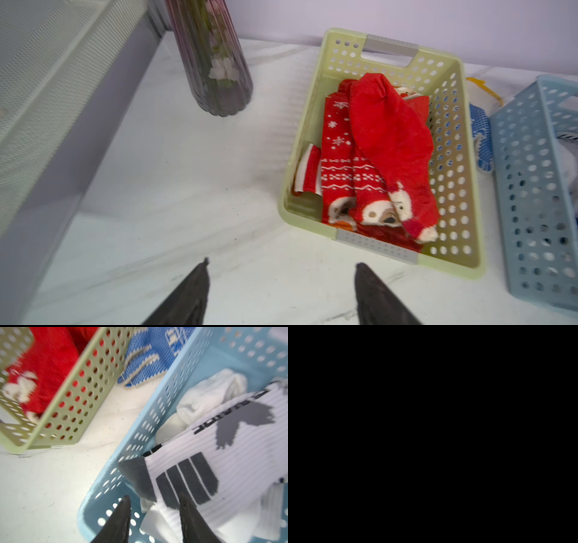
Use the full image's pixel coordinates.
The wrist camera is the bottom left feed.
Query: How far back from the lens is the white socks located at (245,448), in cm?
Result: In camera coordinates, the white socks located at (245,448) has a depth of 12 cm.
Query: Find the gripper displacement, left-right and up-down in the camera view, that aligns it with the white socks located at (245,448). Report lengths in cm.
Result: The horizontal and vertical correction to target the white socks located at (245,448) is 9 cm right and 2 cm up.
